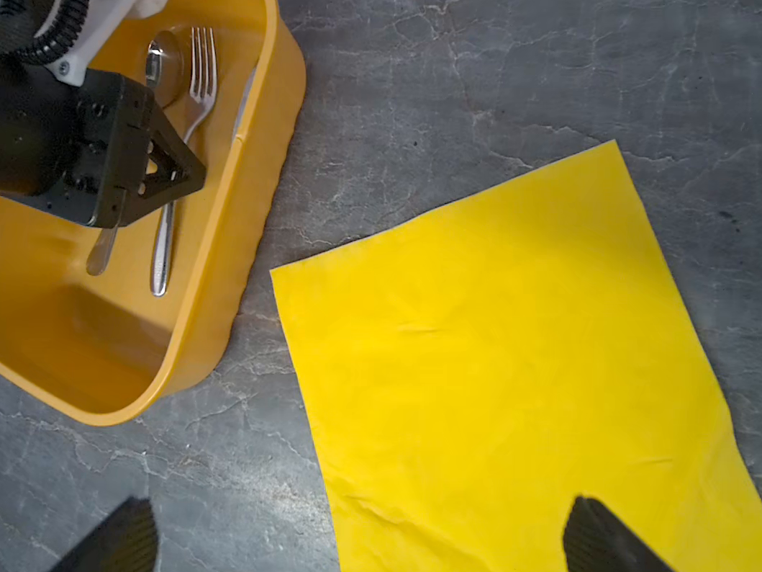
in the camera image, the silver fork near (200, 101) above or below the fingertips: above
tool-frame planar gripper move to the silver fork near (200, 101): 4 inches to the left / 1 inch up
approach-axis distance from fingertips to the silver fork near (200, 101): 11 inches
